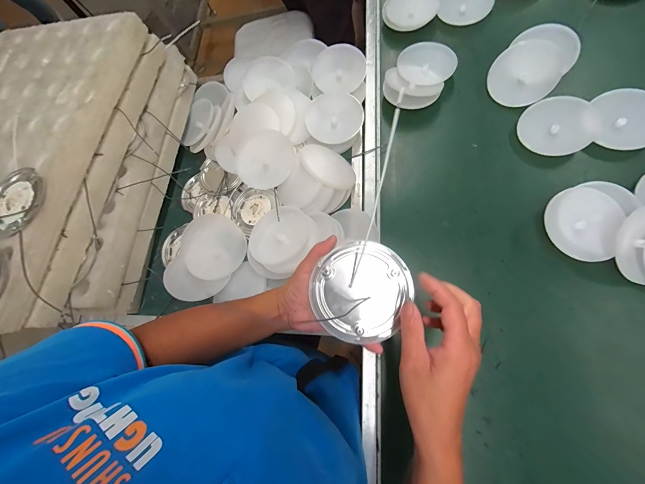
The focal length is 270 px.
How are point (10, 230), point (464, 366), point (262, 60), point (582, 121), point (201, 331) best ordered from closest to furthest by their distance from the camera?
point (464, 366) < point (201, 331) < point (10, 230) < point (582, 121) < point (262, 60)

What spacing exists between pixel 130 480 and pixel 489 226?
52.8cm

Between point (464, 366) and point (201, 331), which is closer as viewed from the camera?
point (464, 366)

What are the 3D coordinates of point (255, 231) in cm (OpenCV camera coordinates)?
(-11.8, -1.8, 48.5)

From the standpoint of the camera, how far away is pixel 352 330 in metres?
0.298

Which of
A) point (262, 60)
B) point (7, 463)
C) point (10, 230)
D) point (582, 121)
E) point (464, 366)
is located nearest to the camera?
point (7, 463)

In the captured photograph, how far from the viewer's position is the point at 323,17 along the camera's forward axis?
0.991 m

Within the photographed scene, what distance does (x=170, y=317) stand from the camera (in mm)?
332

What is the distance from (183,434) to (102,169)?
46.5 centimetres

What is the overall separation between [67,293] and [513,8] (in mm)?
1004

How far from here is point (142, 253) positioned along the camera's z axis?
0.504 metres

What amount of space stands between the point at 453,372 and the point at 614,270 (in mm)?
367

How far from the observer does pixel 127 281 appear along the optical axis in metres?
0.480

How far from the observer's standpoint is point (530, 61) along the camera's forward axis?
1.644ft

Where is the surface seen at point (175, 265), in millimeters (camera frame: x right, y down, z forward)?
(-265, 43, 489)

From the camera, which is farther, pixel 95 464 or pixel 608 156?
pixel 608 156

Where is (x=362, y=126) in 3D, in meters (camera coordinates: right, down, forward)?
(0.079, -0.229, 0.539)

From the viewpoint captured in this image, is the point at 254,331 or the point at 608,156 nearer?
the point at 254,331

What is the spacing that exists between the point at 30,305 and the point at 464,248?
25.99 inches

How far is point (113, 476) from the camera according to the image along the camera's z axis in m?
0.154

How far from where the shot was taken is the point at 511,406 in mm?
385

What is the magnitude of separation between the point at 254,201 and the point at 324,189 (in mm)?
157

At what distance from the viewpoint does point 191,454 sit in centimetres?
17.4
